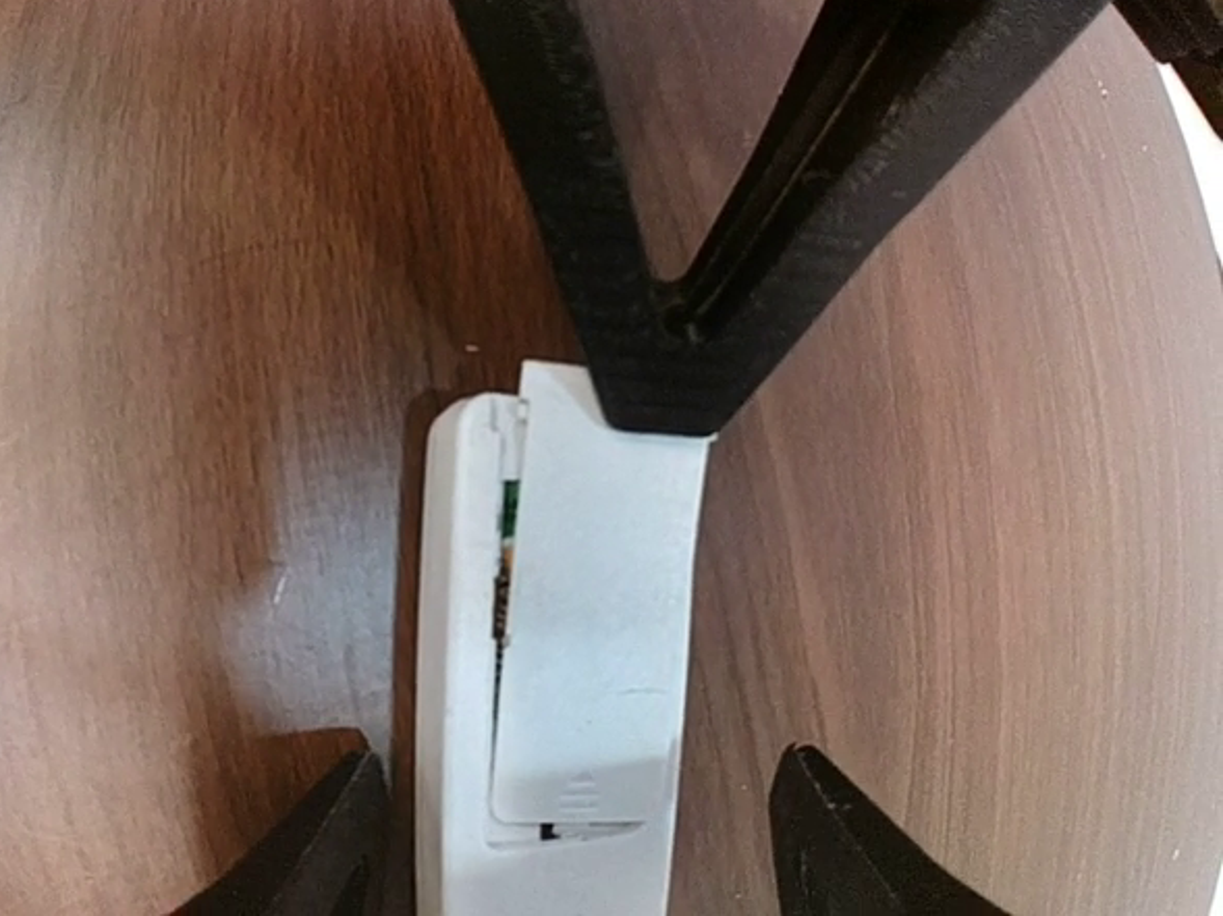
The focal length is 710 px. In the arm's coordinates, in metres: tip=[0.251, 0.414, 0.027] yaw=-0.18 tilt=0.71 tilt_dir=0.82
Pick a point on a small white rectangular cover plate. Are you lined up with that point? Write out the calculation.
Small white rectangular cover plate: pixel (592, 686)
Spot straight below the gripper: (580, 790)
Offset right in the image ~ -0.002 m
Offset up in the image ~ 0.018 m
Image right, in the arm's axes = (cos(yaw), sin(yaw)) = (cos(-0.18), sin(-0.18)) = (0.984, -0.179)
Image up, in the arm's axes = (-sin(yaw), cos(yaw)) = (0.179, 0.984)
Move = offset right * image right + offset up * image up = -0.002 * (0.984, -0.179) + 0.018 * (0.179, 0.984) = (0.001, 0.018) m
Goal = tip + move = (0.251, 0.414) + (0.001, 0.018) = (0.252, 0.432) m
Distance to move = sqrt(0.001**2 + 0.018**2) = 0.018 m
Lined up (within 0.02 m)? 0.018 < 0.02, so yes
